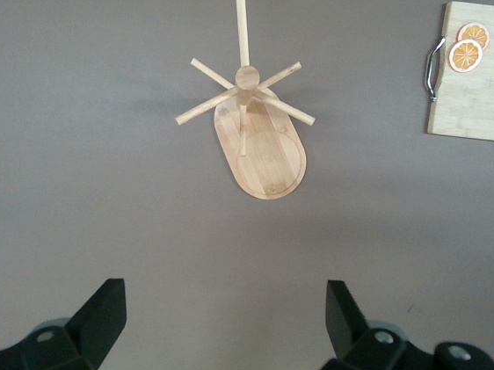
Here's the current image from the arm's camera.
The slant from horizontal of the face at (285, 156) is 1°.
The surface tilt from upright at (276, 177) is 90°.
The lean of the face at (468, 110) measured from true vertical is 89°.
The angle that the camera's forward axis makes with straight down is 8°.
